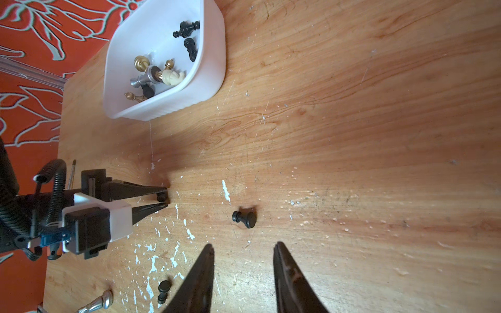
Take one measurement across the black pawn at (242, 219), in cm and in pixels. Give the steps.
True size ≈ 3.0 cm
Endpoints: (232, 219), (256, 220)
Apparent size = √((256 − 232)² + (220 − 219)²) = 24 px
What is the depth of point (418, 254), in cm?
14.1
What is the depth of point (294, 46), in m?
0.213
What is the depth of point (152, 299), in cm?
29.4
